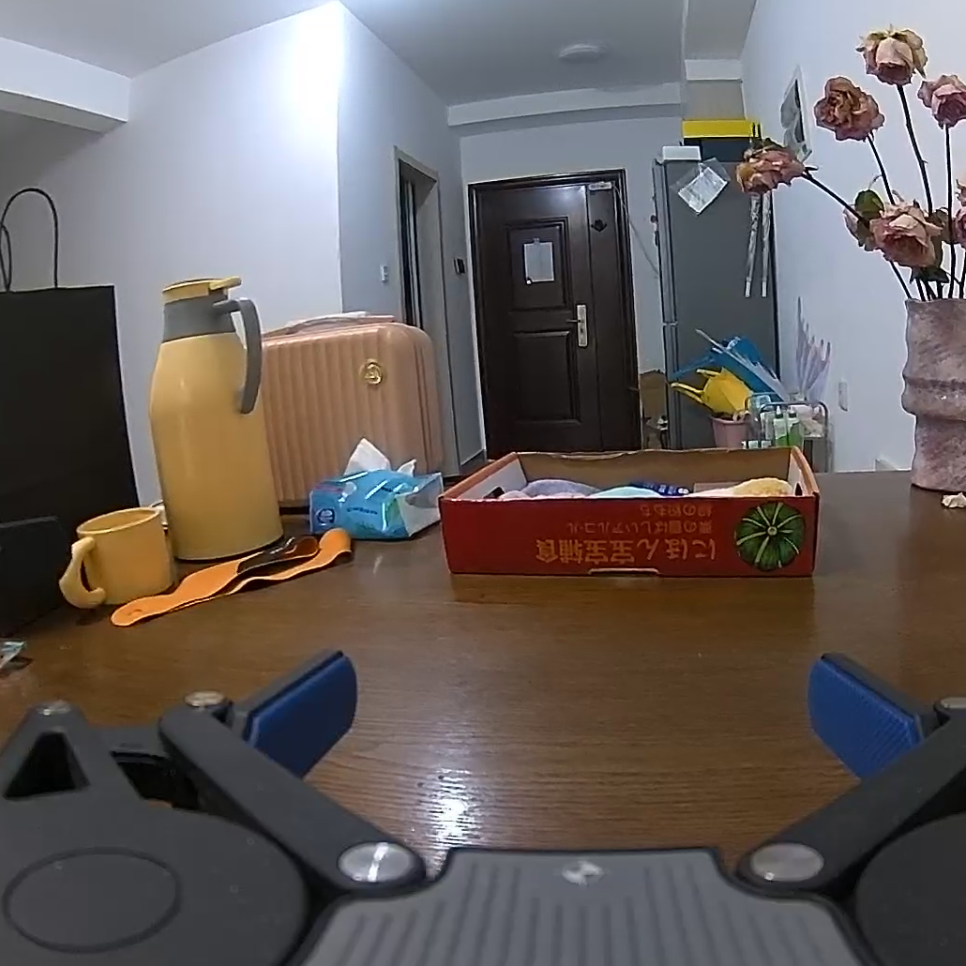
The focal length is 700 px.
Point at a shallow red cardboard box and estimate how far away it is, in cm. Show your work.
Location: (631, 545)
Edge pixels: (440, 517), (817, 511)
Size in pixels = √((817 − 440)² + (517 − 511)²) = 377 px
Real size ≈ 32.3 cm
Depth = focal length × real size ÷ size in pixels = 700 × 32.3 ÷ 377 = 60.0 cm
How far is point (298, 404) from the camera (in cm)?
84.6
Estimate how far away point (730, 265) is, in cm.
319.7
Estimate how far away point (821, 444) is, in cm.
232.0
